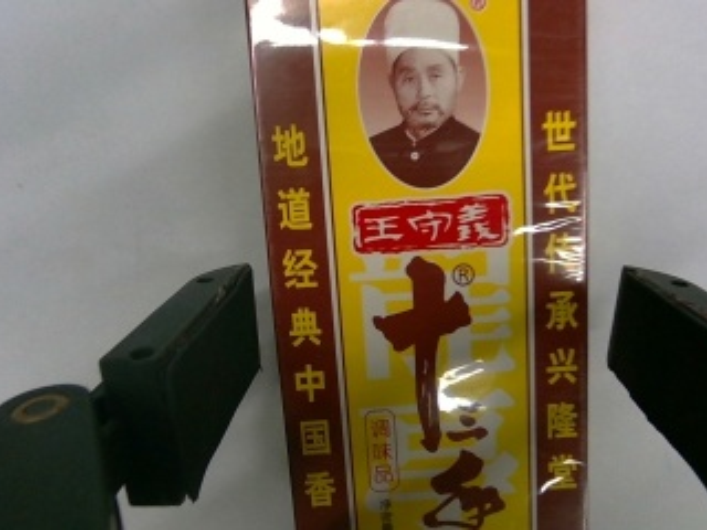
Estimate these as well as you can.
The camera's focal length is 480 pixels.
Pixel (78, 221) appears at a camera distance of 11.7 centimeters.
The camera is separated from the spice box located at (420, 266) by 8.8 centimeters.
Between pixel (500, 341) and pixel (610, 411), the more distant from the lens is pixel (610, 411).
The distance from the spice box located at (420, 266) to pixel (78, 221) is 8.3 centimeters.
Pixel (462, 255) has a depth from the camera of 8.7 centimeters.
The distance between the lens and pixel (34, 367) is 12.3 centimeters.
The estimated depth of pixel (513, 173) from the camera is 8.5 centimeters.
